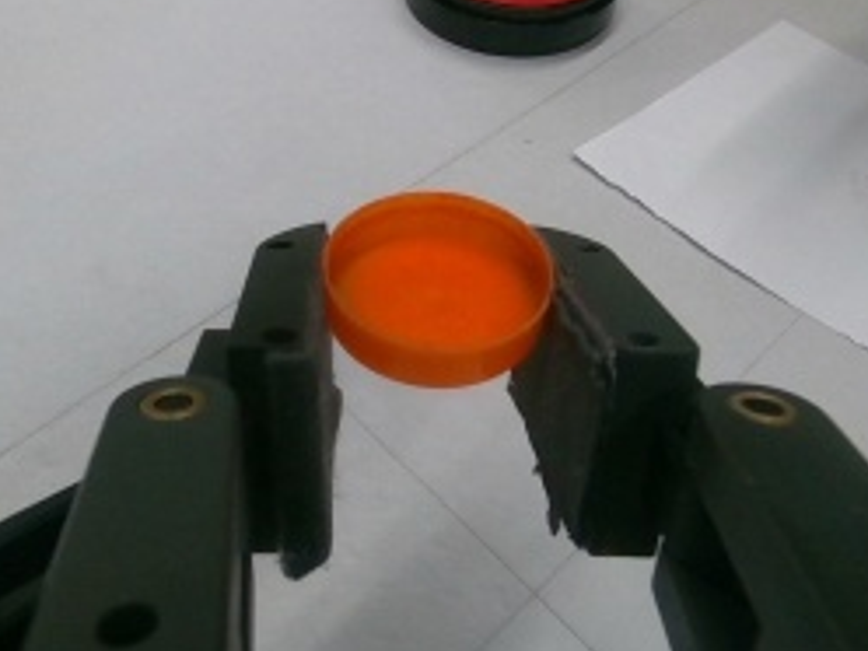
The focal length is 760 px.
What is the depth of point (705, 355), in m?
0.173
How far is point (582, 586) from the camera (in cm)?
14.3
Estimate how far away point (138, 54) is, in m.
0.228
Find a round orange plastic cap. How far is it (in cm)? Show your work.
Pixel: (439, 288)
Opposite edges: (327, 288), (554, 288)
Apparent size = 554 - 327 = 227 px
Real size ~ 2.6 cm
Depth = focal length * real size / apparent size = 760 * 2.6 / 227 = 8.7 cm
